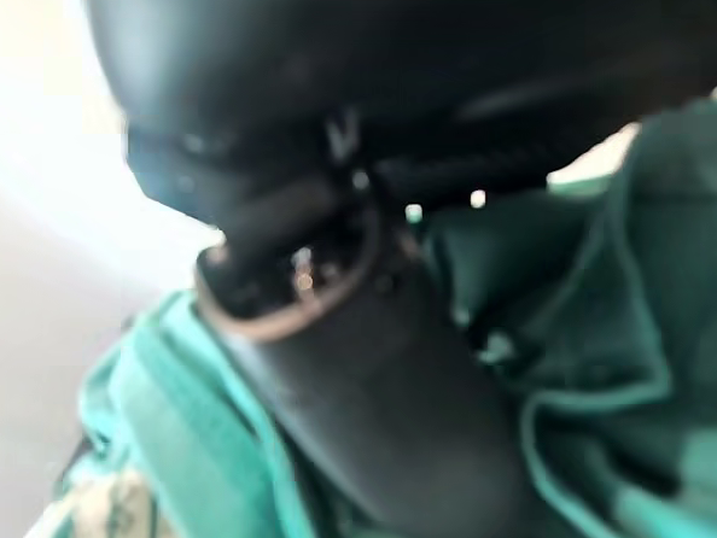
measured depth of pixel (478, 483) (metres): 0.072
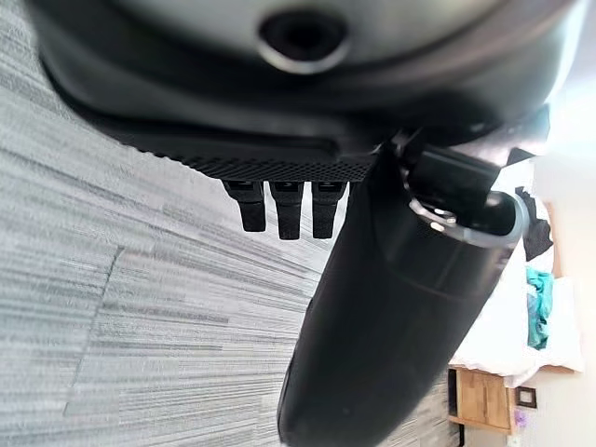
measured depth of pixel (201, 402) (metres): 0.708
